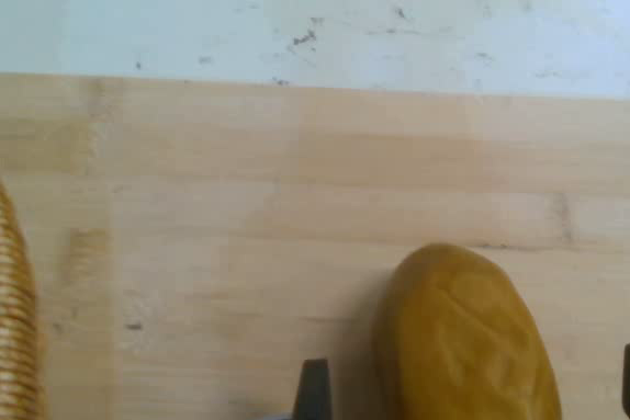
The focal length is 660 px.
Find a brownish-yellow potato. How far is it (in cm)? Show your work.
Position in the image: (467, 373)
Edges: (383, 384), (543, 346)
Size in pixels = √((543 - 383)² + (384 - 346)²) = 164 px
True size ≈ 4.9 cm
Depth = focal length · true size / size in pixels = 660 · 4.9 / 164 = 19.7 cm
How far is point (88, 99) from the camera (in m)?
0.279
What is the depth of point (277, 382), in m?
0.243
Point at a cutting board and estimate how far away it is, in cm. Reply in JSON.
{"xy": [217, 229], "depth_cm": 26.3}
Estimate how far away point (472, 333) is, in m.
0.195
